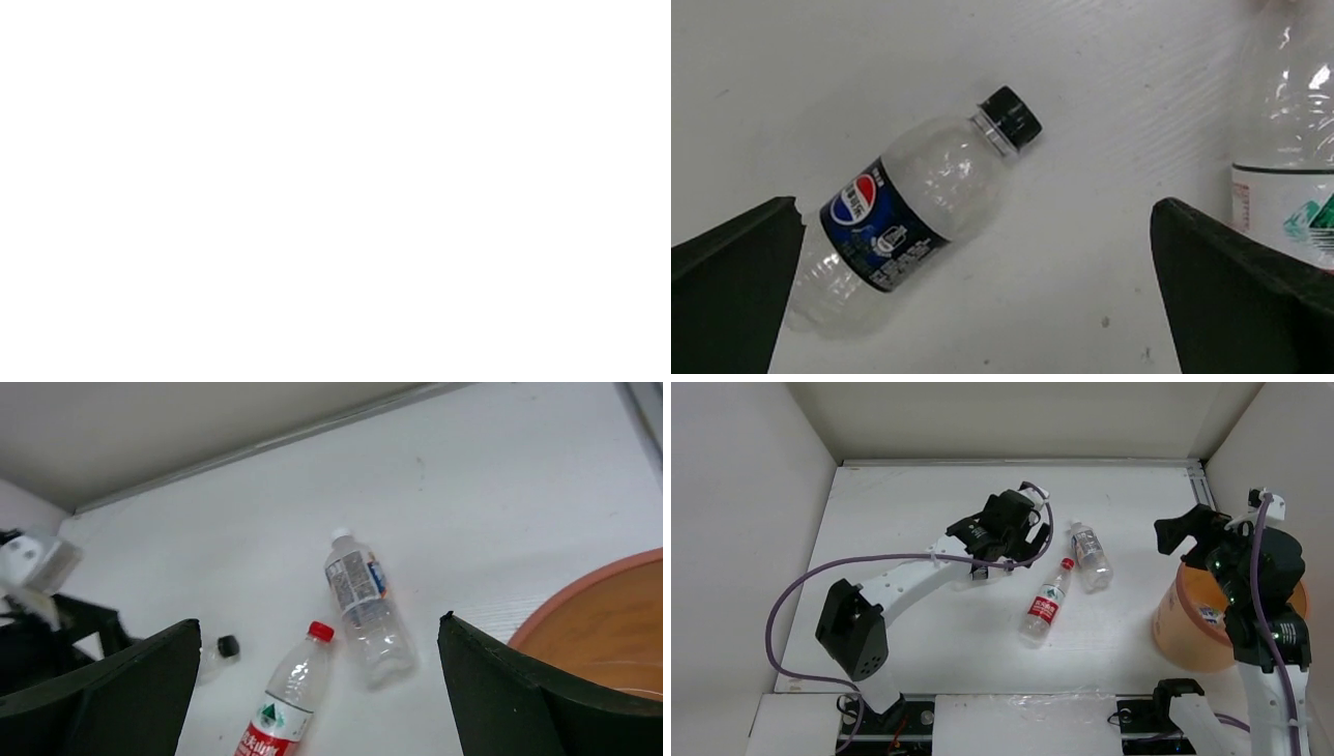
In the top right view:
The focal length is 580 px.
distance left right from fingers to the red-labelled bottle at <1312, 138>? Answer: 13.7 centimeters right
distance left right from fingers to the dark-labelled bottle at <910, 212>? Answer: 3.3 centimeters left
how much further forward from the gripper tips to the red-labelled bottle at <1312, 138> Answer: 7.2 centimeters
I need the approach-axis distance from the fingertips to the dark-labelled bottle at <910, 212>. Answer: 6.3 centimeters
